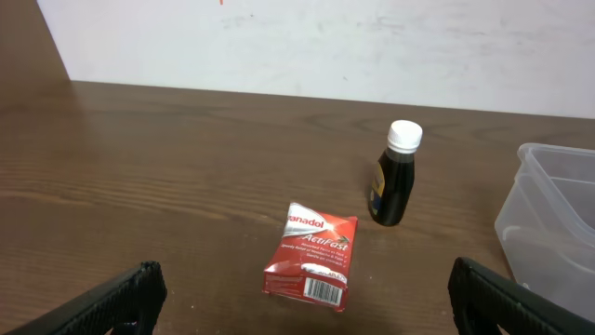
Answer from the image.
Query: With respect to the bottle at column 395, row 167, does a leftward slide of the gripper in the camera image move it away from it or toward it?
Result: away from it
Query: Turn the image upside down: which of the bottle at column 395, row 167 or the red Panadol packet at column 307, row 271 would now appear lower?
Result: the bottle
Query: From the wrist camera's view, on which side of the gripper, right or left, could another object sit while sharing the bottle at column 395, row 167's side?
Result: right
